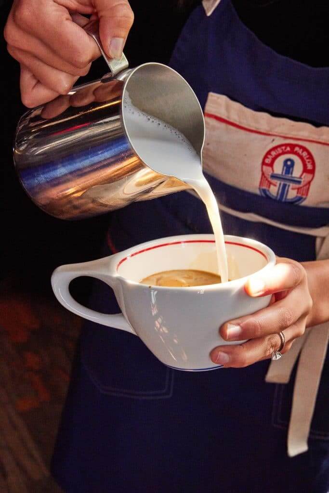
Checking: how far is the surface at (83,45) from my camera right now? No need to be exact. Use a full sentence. The estimated depth of the surface at (83,45) from the camera is 576 mm.
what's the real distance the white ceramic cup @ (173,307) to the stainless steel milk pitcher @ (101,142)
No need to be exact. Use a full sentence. As the crow flies, the white ceramic cup @ (173,307) to the stainless steel milk pitcher @ (101,142) is 117 mm.
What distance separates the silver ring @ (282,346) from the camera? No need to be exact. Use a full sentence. The camera sees the silver ring @ (282,346) at a depth of 610 mm.
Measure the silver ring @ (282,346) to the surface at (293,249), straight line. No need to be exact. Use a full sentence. The silver ring @ (282,346) and the surface at (293,249) sit about 120 mm from each other.
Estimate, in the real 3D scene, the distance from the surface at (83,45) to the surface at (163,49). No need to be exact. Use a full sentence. distance from the surface at (83,45) to the surface at (163,49) is roughly 197 mm
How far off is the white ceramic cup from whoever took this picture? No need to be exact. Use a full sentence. Seen from the camera, the white ceramic cup lies at a depth of 523 mm.
